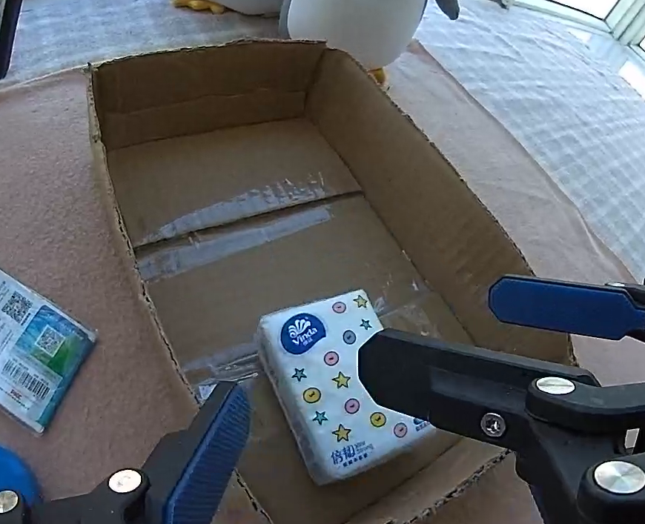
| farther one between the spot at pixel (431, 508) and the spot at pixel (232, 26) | The spot at pixel (232, 26) |
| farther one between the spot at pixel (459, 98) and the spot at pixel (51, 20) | The spot at pixel (459, 98) |
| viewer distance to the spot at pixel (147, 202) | 0.242m |
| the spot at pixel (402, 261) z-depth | 0.273m |
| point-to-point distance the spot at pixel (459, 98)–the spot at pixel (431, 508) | 0.399m |
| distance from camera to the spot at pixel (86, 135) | 0.263m |
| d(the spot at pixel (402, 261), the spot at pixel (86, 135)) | 0.221m |
